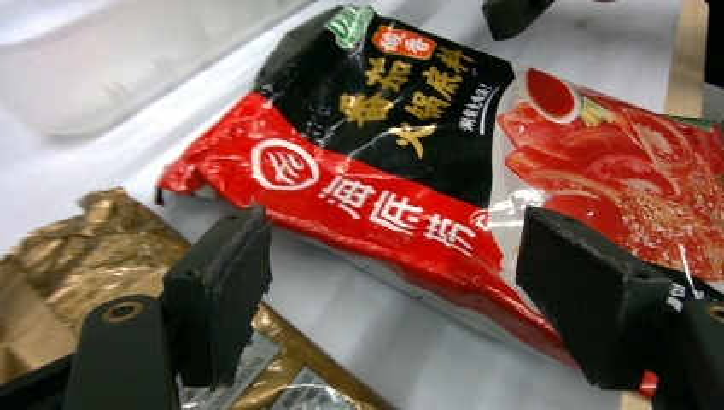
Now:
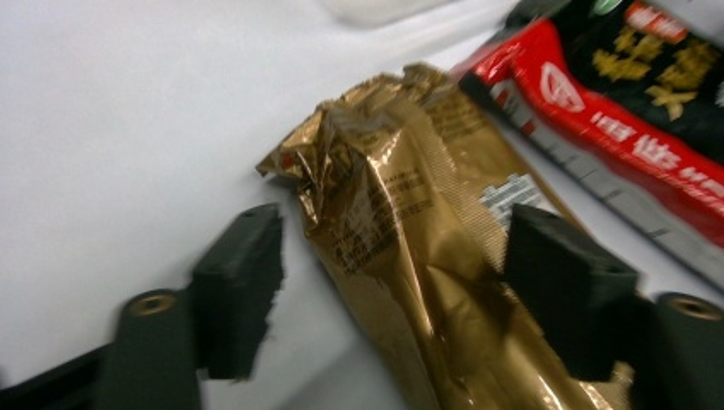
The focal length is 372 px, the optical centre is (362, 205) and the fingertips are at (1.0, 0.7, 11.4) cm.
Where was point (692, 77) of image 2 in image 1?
[439, 99]
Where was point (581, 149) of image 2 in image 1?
[309, 235]
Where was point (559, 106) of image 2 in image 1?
[280, 189]
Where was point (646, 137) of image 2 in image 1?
[384, 194]
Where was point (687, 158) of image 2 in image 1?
[431, 205]
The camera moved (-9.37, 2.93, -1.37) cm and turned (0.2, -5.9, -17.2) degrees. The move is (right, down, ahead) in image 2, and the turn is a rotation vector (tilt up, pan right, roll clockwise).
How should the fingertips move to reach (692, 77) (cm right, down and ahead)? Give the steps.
Match in image 1: (439, 99)
Lens distortion: small
Corrected for the turn = (439, 99) rotated by (-0.2, 5.9, 17.2) degrees = (508, 131)
Shift in x = 508 - 692 = -184 px
Pixels from centre = 508 - 362 = 146 px
Depth = (focal length * move right - pixels from centre * move ahead) / shift = (372 * (-9.37) - 146 * (-1.37)) / (-184) = (-3485.64 - (-200.02)) / (-184) = -3285.62 / (-184) = 17.9 cm
Right of the camera: about 16.1 cm
Down from the camera: about -6.2 cm
From the fingertips = (right, down, depth) - fingertips = (16.1, -6.2, 17.9) - (1.0, 0.7, 11.4) = (15.1, -6.9, 6.5) cm
Between the fingers? no
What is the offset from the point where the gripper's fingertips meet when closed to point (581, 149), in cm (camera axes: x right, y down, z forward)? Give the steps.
Match in image 1: (309, 235)
Lens distortion: small
Corrected for the turn = (309, 235) rotated by (-0.2, 5.9, 17.2) degrees = (340, 225)
Shift in x = 340 - 581 = -241 px
Pixels from centre = 340 - 362 = -22 px
Depth = (focal length * move right - pixels from centre * move ahead) / shift = (372 * (-9.37) - (-22) * (-1.37)) / (-241) = (-3485.64 - 30.14) / (-241) = -3515.78 / (-241) = 14.6 cm
Right of the camera = (x - centre x) * depth / focal length = (581 - 362) * 14.6 / 372 = 8.6 cm
Down from the camera = (y - centre y) * depth / focal length = (149 - 205) * 14.6 / 372 = -2.2 cm
From the fingertips = (right, down, depth) - fingertips = (8.6, -2.2, 14.6) - (1.0, 0.7, 11.4) = (7.6, -2.9, 3.2) cm
Between the fingers? no
